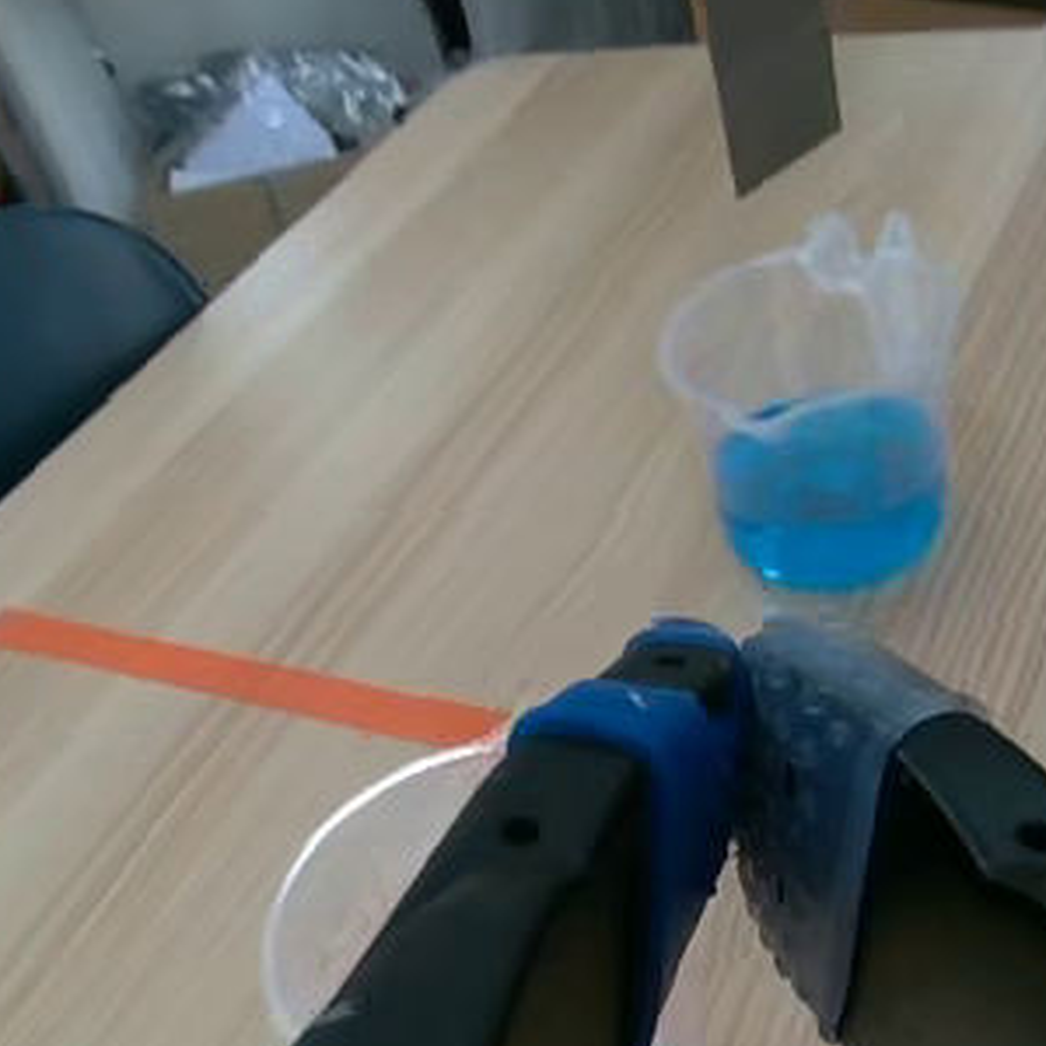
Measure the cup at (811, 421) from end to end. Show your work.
True span ≈ 12.6 cm
Endpoints: (811, 225), (811, 589)
Apparent span = 589 - 225 = 364 px
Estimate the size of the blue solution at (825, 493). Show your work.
True span ≈ 7.2 cm
Endpoints: (720, 501), (943, 485)
Apparent span = √((943 - 720)² + (501 - 485)²) = 224 px
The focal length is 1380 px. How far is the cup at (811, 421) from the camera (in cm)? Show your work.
Depth = focal length · true span / apparent span = 1380 · 12.6 / 364 = 47.8 cm
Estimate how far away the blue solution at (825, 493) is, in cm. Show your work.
Depth = focal length · true span / apparent span = 1380 · 7.2 / 224 = 44.4 cm
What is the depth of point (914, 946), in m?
0.08
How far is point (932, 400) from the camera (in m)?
0.42
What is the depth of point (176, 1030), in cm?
40.2
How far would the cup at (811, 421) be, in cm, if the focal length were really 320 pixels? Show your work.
Depth = focal length · true span / apparent span = 320 · 12.6 / 364 = 11.1 cm
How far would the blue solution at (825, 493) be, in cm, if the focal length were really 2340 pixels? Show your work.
Depth = focal length · true span / apparent span = 2340 · 7.2 / 224 = 75.2 cm
